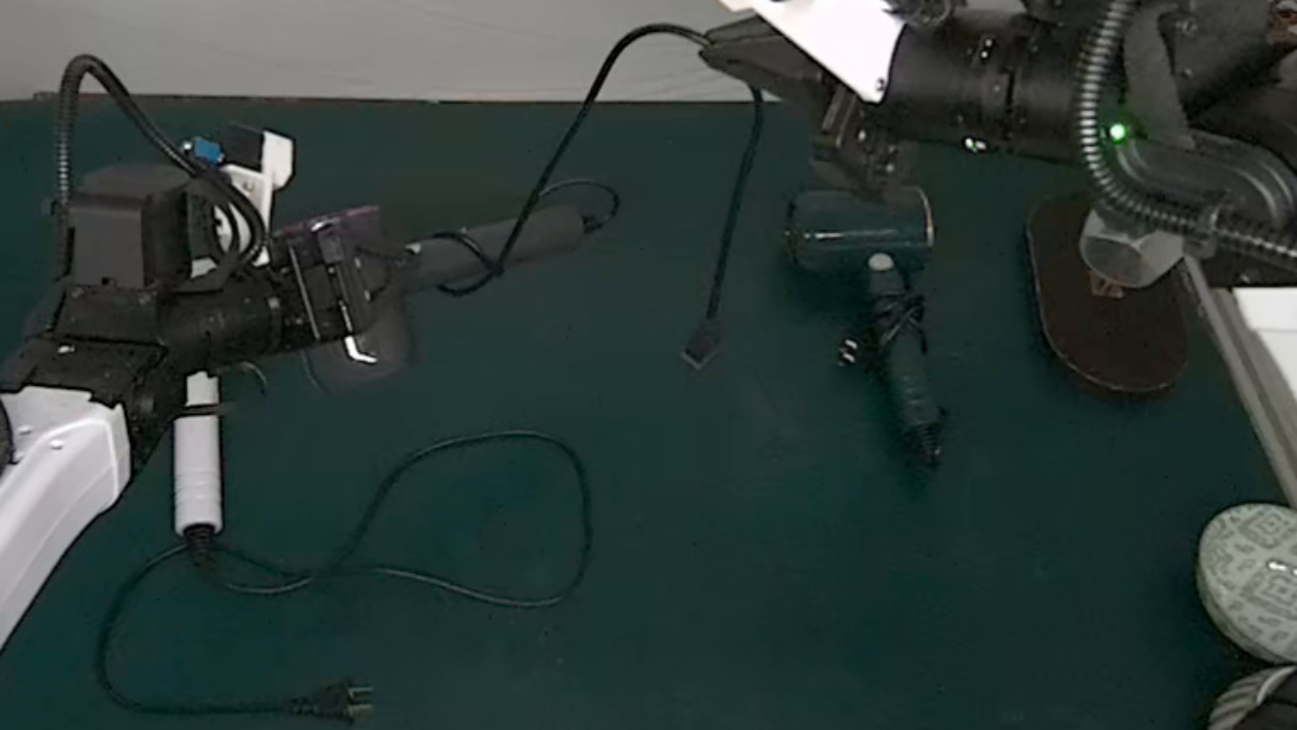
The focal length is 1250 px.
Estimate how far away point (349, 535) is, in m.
0.950
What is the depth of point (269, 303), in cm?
75.1
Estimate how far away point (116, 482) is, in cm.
60.6
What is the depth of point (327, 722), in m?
0.857
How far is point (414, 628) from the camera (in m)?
0.911
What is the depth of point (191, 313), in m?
0.729
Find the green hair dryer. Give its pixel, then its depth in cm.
(926, 400), 99.1 cm
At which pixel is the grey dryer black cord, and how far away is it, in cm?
(933, 604), 91.7 cm
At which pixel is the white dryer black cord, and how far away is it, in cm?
(354, 725), 85.6 cm
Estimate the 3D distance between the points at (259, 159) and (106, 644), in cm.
38.4
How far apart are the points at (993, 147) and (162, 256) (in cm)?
42.8
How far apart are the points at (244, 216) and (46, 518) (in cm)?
24.9
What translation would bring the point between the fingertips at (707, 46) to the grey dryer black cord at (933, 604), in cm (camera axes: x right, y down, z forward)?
21.8, 36.4, 33.2
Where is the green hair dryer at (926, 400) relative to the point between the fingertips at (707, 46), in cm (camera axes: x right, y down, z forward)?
23.7, 22.4, 40.6
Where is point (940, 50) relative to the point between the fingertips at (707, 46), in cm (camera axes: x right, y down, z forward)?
7.4, 1.6, -10.4
